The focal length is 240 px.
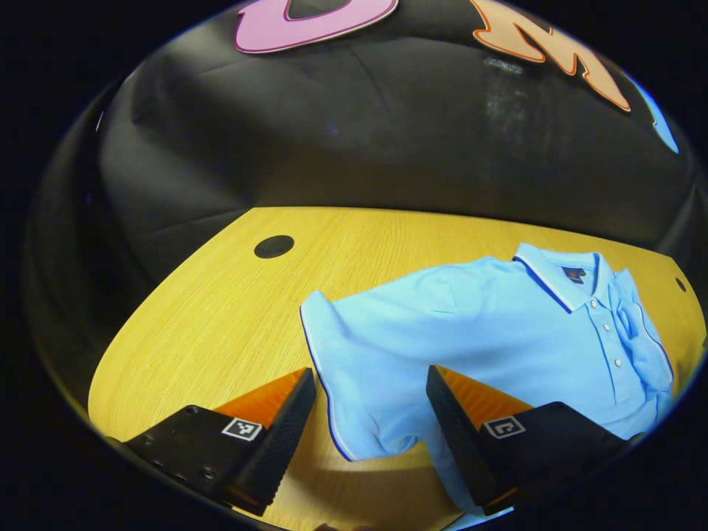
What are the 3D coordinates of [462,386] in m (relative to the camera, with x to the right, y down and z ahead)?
(0.058, 0.075, 0.102)

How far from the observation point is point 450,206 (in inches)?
12.09

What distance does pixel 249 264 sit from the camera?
252 mm

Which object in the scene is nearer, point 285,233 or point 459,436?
point 459,436

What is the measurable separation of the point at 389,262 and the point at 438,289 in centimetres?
6.2

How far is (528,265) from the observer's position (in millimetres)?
202

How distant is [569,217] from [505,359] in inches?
12.46

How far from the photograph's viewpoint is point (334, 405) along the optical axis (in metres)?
0.123

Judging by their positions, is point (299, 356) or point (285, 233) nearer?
point (299, 356)

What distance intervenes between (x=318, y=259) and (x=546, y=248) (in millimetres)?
296

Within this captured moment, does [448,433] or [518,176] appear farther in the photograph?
[518,176]

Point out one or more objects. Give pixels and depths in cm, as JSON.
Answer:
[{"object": "desk", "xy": [209, 309], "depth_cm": 19.6}, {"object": "shirt", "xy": [505, 339], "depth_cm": 14.5}]

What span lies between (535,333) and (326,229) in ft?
0.875

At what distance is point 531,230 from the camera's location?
275 mm

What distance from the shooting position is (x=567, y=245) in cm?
24.1

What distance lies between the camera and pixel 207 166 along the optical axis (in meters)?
0.304

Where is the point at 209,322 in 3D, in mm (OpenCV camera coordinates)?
(-133, 58, 182)

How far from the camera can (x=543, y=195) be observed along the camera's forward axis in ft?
0.823
